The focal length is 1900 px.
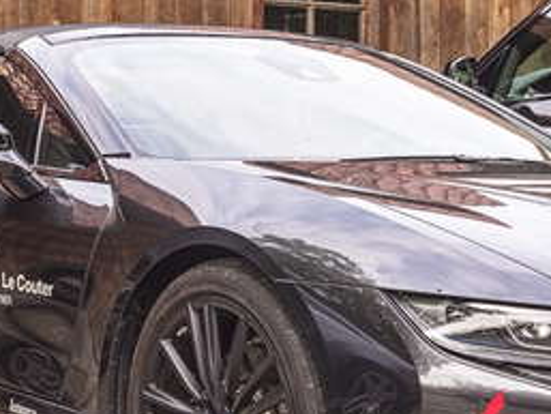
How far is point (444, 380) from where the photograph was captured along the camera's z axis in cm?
389

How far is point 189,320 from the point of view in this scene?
4431mm

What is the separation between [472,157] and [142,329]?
111 centimetres

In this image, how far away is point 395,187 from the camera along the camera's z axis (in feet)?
14.8

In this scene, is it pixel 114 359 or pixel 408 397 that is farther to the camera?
pixel 114 359

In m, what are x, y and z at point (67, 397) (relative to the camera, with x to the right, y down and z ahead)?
(-0.52, 0.48, 4.78)

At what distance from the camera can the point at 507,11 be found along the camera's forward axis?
39.9 feet

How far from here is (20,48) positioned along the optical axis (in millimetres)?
5451

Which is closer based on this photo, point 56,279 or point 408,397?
point 408,397

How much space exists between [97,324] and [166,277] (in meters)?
0.23

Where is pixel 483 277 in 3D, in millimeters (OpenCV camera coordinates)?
(437, 149, 3986)

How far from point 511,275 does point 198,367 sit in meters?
0.83

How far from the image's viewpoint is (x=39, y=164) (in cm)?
514

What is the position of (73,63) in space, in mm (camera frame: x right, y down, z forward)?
(-554, -395, 5262)

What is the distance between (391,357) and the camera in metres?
3.95

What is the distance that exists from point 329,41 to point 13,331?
1520mm

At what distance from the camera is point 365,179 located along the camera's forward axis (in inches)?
181

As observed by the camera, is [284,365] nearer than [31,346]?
Yes

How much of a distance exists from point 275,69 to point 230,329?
1252 millimetres

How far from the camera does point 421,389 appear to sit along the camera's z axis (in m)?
3.90

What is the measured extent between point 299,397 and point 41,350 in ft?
3.33
